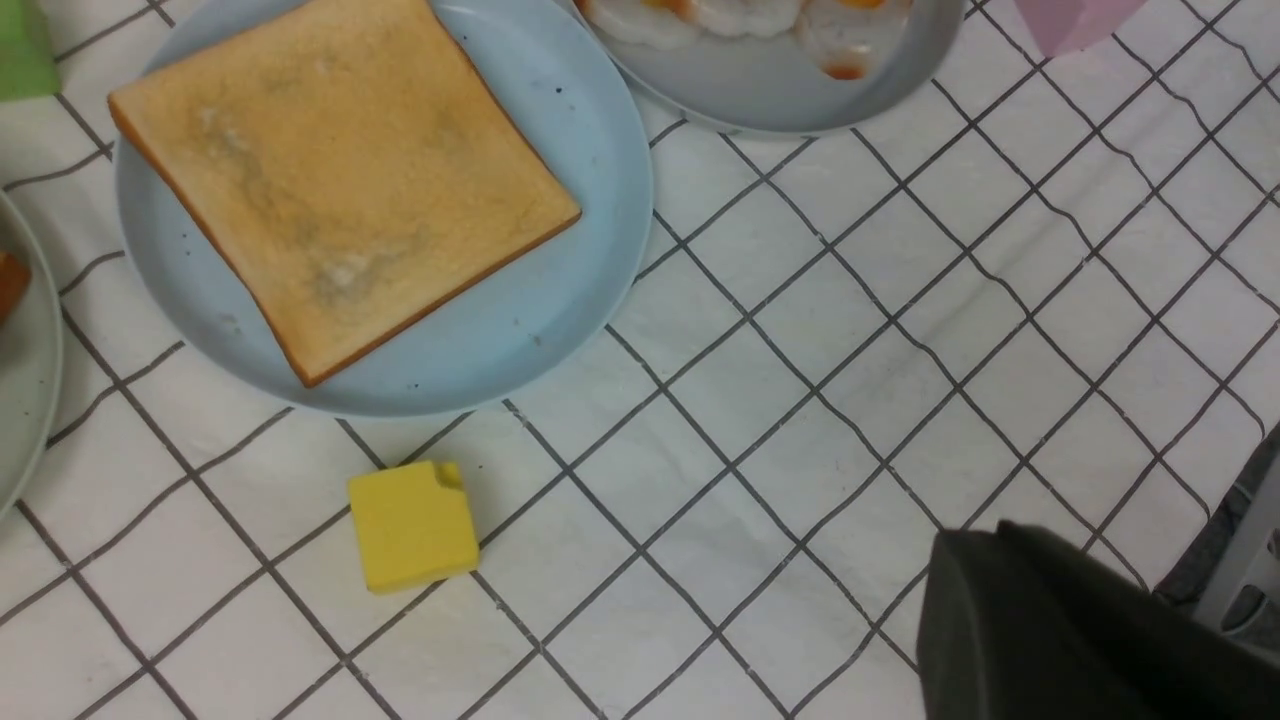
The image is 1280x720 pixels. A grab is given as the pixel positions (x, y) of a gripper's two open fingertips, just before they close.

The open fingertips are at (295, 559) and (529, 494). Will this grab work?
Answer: Yes

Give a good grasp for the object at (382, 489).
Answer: [[329, 547], [501, 508]]

